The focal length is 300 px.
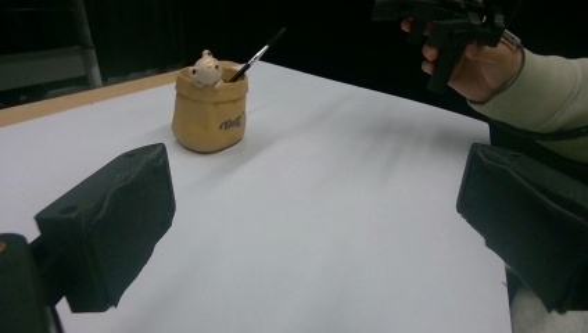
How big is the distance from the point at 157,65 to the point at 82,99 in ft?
6.67

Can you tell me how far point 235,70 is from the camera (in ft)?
1.16

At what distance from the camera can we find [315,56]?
40.53 inches

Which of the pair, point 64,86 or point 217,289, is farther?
point 64,86

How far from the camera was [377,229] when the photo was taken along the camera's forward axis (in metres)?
0.27

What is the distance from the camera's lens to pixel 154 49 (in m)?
2.18

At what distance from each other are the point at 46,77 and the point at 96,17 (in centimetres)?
55.4

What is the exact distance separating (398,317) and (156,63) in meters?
2.48

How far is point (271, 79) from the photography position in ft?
2.00

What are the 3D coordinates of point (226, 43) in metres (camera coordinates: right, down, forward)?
(-0.300, -0.547, 1.335)

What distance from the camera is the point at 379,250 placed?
0.24m

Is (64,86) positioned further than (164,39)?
No

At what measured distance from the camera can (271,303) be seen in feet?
0.64

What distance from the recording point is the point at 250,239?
23.9cm

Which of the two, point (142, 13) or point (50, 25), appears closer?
point (50, 25)

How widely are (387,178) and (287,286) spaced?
0.624 ft

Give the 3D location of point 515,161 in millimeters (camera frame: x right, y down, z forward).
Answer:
(54, -1, 74)
